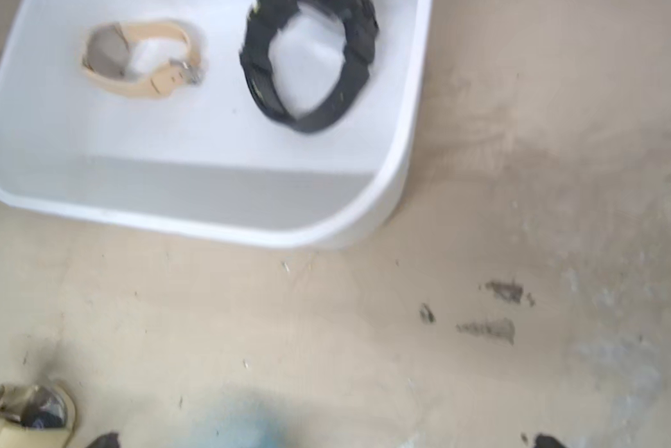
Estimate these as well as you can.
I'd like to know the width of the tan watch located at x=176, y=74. around 7.9 centimetres
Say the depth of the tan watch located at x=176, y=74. around 27.9 centimetres
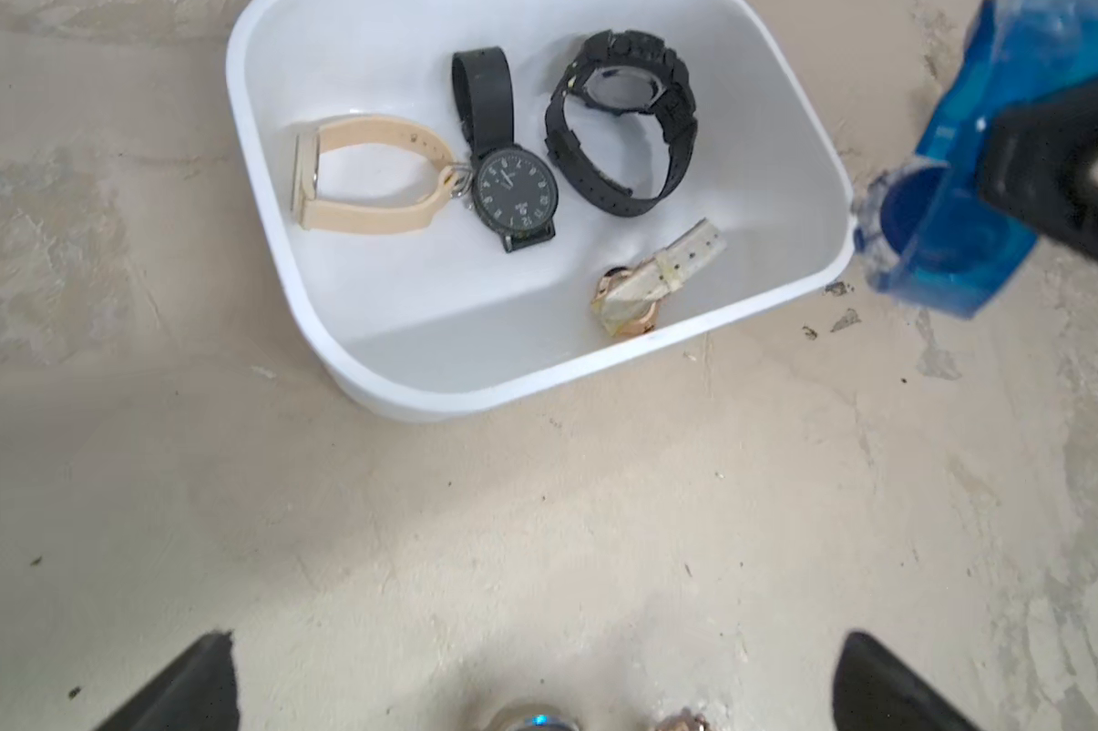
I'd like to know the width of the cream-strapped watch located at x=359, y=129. around 7.1 centimetres
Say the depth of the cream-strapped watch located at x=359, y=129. around 26.1 centimetres
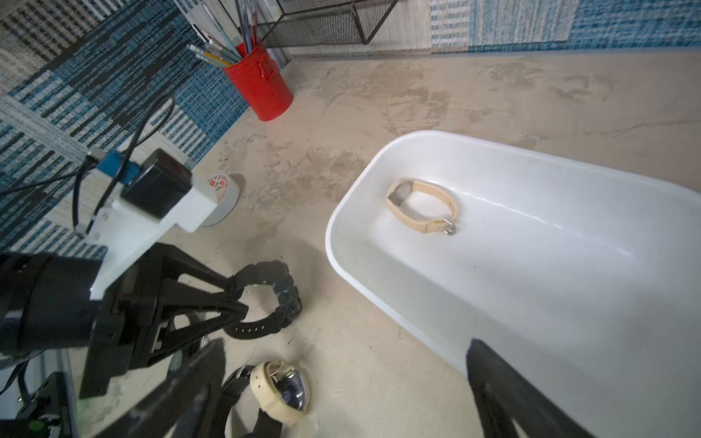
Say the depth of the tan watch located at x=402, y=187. around 28.1 centimetres
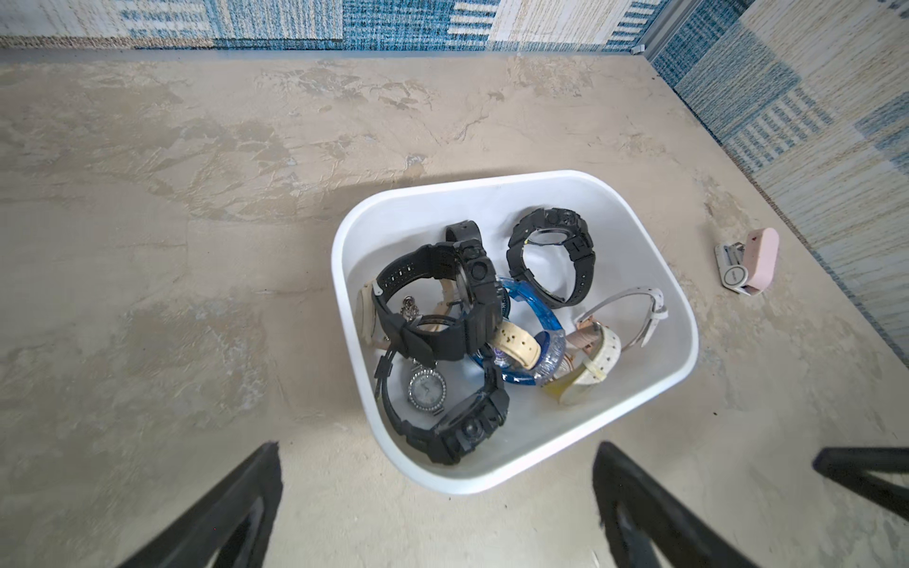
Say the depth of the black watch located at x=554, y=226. around 25.4 centimetres
